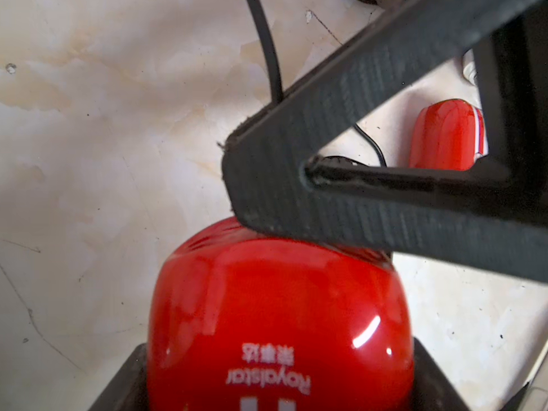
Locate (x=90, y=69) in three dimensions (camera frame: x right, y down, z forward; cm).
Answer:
(-7.7, -5.4, 15.1)

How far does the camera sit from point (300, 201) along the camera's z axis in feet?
0.230

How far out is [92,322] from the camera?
147 millimetres

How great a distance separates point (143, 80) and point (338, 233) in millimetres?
127

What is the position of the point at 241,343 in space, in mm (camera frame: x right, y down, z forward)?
(-6, 23, 71)

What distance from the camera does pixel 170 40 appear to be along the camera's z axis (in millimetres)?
167

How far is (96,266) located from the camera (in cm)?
14.9

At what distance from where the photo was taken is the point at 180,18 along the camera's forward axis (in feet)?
0.556

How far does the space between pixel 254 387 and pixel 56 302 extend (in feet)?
0.341

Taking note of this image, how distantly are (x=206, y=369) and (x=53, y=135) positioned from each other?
0.116 meters

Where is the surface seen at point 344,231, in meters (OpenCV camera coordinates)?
(0.013, 0.004, 0.070)

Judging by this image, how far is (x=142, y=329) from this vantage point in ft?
0.509

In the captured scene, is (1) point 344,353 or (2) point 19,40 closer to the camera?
(1) point 344,353

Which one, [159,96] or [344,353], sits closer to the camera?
[344,353]

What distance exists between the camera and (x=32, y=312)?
5.48 inches

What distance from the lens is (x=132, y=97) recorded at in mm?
158

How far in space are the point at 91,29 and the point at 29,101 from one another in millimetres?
38

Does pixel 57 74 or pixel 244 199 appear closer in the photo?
pixel 244 199

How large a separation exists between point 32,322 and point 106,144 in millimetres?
66

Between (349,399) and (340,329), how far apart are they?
0.012m

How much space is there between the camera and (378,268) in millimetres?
78
